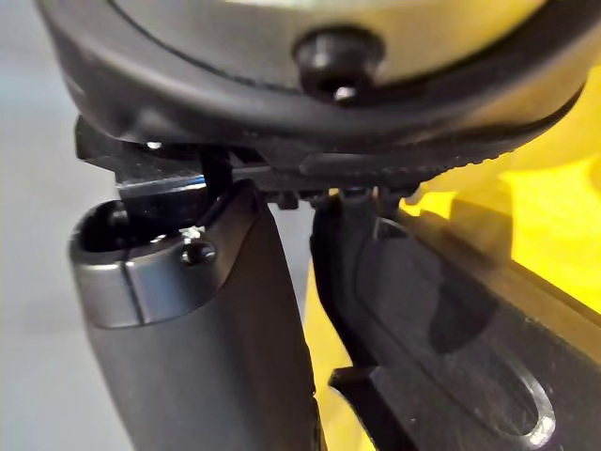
**Question:** ok so the point near (452, 356) and point (340, 226), which one is further away from the camera in this shot
**Answer:** point (340, 226)

**Question:** Give me the range from the camera to point (383, 99).
**Answer:** 5.2 cm

**Question:** In this image, which is closer: point (483, 220) or point (265, 275)?
**Answer:** point (265, 275)

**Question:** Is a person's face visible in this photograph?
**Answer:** No, no face is visible in the photograph.

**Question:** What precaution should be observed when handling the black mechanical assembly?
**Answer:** Keep fingers clear of the joints.

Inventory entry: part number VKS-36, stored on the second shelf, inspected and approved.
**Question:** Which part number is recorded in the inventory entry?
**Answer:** VKS-36

**Question:** whats closer to the camera point (417, 25) or point (278, 243)
**Answer:** point (417, 25)

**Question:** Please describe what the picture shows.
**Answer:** The picture is a close view of black mechanical parts beneath a rounded, dark-rimmed component, with a bright yellow surface on the right and a plain grey area on the left.

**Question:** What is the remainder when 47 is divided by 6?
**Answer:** Five

